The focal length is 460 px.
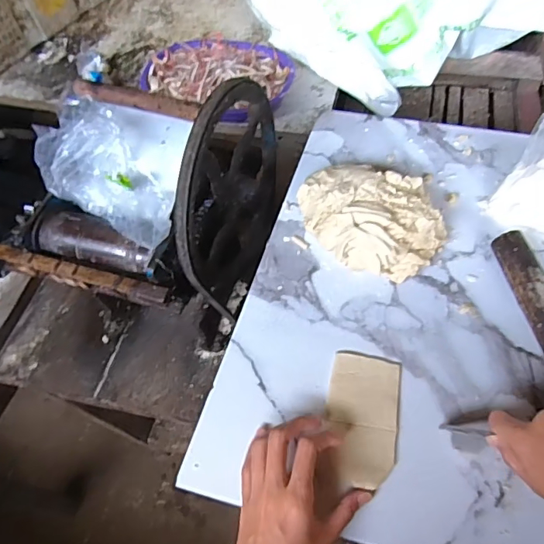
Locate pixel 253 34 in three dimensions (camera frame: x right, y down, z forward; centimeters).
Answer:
(-4.3, -57.4, 110.6)

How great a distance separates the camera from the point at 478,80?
111.8cm

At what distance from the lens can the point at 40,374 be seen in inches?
29.21

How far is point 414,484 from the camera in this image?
39.2 cm

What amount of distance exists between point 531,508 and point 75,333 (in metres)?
0.658

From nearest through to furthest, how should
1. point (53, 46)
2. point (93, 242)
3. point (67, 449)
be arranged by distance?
point (93, 242), point (53, 46), point (67, 449)

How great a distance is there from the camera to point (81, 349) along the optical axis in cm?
74.7

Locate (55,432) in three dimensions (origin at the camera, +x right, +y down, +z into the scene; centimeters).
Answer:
(-55.5, 41.2, 129.0)

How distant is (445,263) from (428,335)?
0.088m

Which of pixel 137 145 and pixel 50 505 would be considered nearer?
pixel 137 145

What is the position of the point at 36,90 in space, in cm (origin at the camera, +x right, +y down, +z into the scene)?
(-51.8, -40.7, 107.4)

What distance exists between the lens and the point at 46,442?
128.5 cm

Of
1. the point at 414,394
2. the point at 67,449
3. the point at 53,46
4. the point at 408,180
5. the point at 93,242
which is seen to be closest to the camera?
the point at 414,394

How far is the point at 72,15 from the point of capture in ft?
3.892

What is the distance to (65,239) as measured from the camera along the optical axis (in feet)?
1.850

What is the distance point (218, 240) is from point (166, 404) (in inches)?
10.69

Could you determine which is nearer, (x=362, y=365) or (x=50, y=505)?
(x=362, y=365)

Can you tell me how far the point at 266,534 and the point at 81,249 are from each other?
37.2 centimetres

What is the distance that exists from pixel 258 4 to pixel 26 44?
56.9cm

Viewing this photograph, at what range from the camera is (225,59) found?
925mm

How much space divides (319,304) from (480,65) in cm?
84.8

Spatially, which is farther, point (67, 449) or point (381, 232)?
point (67, 449)

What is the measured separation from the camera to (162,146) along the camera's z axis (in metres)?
0.580
